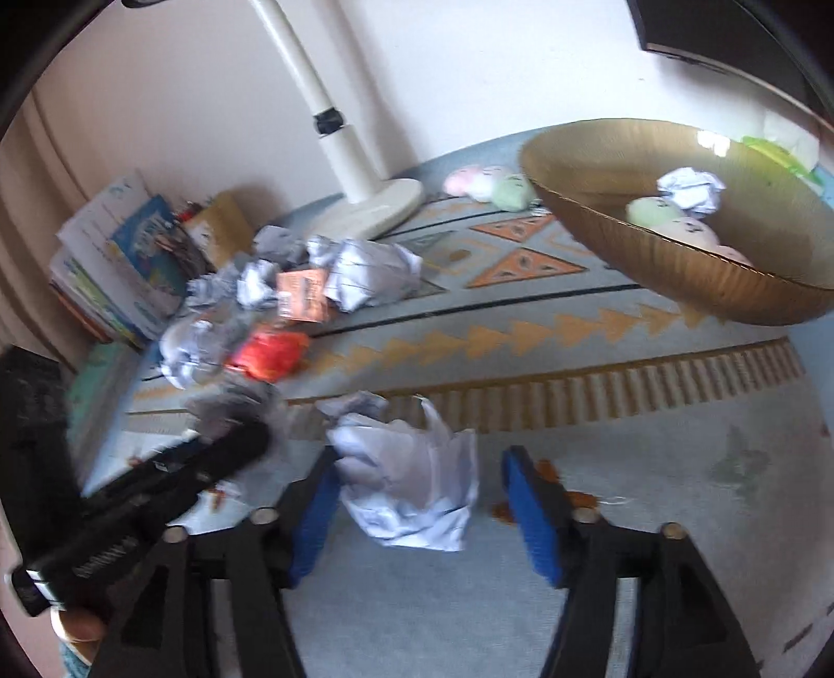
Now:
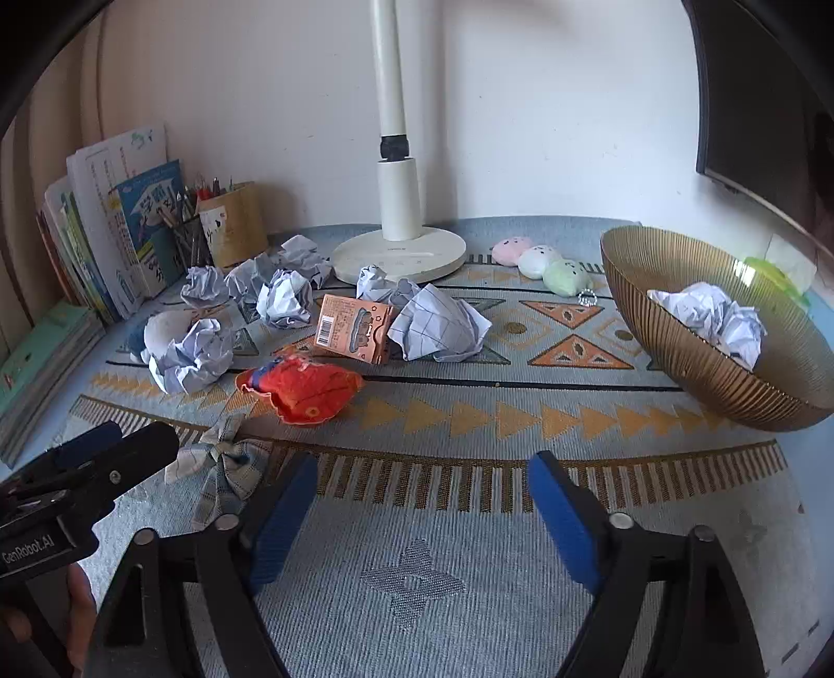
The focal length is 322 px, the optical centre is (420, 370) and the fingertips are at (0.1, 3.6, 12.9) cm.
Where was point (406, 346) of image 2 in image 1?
[342, 299]
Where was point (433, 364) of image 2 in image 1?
[374, 309]
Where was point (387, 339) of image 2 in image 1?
[326, 298]
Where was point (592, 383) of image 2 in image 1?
[532, 294]
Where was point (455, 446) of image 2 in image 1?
[383, 379]
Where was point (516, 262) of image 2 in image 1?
[467, 191]
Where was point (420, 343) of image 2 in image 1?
[352, 294]
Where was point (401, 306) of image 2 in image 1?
[333, 266]
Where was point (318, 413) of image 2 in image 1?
[276, 374]
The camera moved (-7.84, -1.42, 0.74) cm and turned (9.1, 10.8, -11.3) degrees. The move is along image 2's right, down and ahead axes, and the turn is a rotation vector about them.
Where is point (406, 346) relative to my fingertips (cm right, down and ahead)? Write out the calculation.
Match in image 1: (342, 299)
Lens distortion: small
Without the rotation = (342, 299) rotated by (-9.1, -10.8, 11.3) degrees = (289, 328)
Disparity in x = 289 - 406 = -117 px
Pixels from centre = 289 - 420 = -131 px
Depth = (focal length * move right - pixels from centre * move ahead) / disparity = (322 * (-7.84) - (-131) * 0.74) / (-117) = (-2524.48 - (-96.94)) / (-117) = -2427.54 / (-117) = 20.7 cm
Right of the camera = (x - centre x) * depth / focal length = (406 - 420) * 20.7 / 322 = -0.9 cm
Down from the camera = (y - centre y) * depth / focal length = (346 - 370) * 20.7 / 322 = -1.5 cm
Offset = (right, down, depth) - fingertips = (-0.9, -1.5, 20.7) - (0.1, 3.6, 12.9) = (-1.0, -5.1, 7.8) cm
Between the fingers? no
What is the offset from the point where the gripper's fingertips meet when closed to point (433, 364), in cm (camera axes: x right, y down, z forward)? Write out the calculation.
Match in image 1: (374, 309)
Lens distortion: small
Without the rotation = (374, 309) rotated by (-9.1, -10.8, 11.3) degrees = (320, 345)
Disparity in x = 320 - 433 = -113 px
Pixels from centre = 320 - 420 = -100 px
Depth = (focal length * move right - pixels from centre * move ahead) / disparity = (322 * (-7.84) - (-100) * 0.74) / (-113) = (-2524.48 - (-74)) / (-113) = -2450.48 / (-113) = 21.7 cm
Right of the camera = (x - centre x) * depth / focal length = (433 - 420) * 21.7 / 322 = 0.9 cm
Down from the camera = (y - centre y) * depth / focal length = (364 - 370) * 21.7 / 322 = -0.4 cm
Offset = (right, down, depth) - fingertips = (0.9, -0.4, 21.7) - (0.1, 3.6, 12.9) = (0.8, -4.0, 8.8) cm
Between the fingers? no
